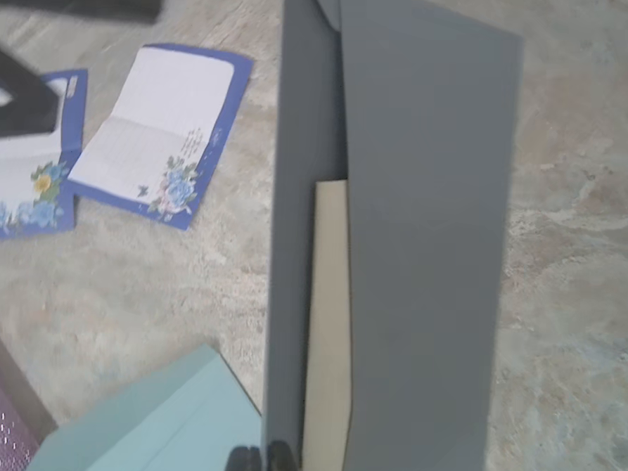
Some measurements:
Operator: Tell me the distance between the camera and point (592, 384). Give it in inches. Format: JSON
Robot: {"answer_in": 14.0}
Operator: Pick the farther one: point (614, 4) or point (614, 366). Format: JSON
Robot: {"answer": "point (614, 4)"}
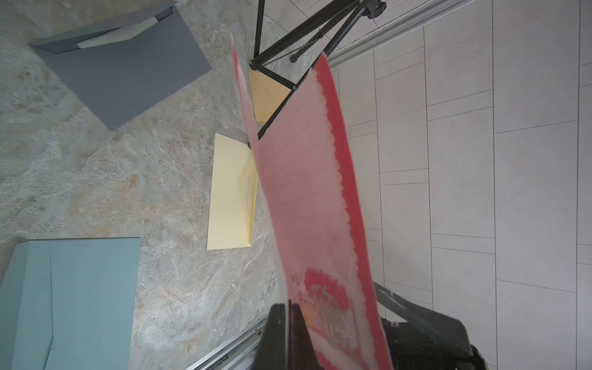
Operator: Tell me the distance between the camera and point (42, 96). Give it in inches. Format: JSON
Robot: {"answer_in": 9.7}
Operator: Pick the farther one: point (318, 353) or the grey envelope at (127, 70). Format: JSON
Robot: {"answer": "grey envelope at (127, 70)"}
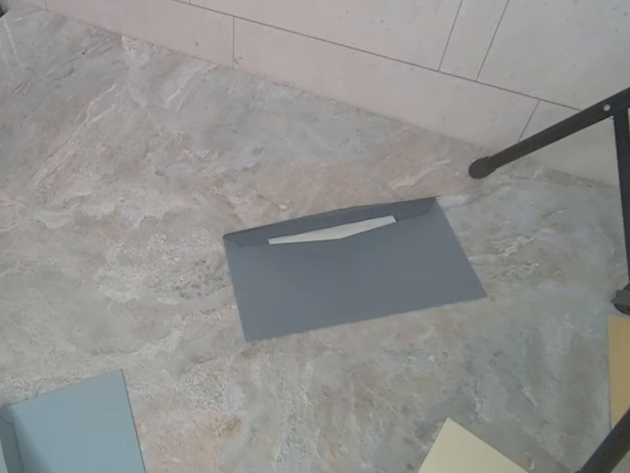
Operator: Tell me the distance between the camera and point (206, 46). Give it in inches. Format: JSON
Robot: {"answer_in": 26.4}
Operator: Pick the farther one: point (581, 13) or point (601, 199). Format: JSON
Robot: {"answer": "point (601, 199)"}
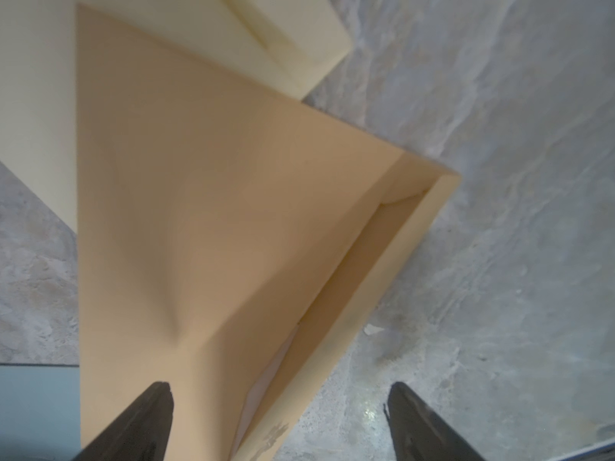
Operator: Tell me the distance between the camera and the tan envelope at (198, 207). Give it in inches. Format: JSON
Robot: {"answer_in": 3.4}
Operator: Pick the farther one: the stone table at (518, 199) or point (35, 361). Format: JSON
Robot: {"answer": "point (35, 361)"}
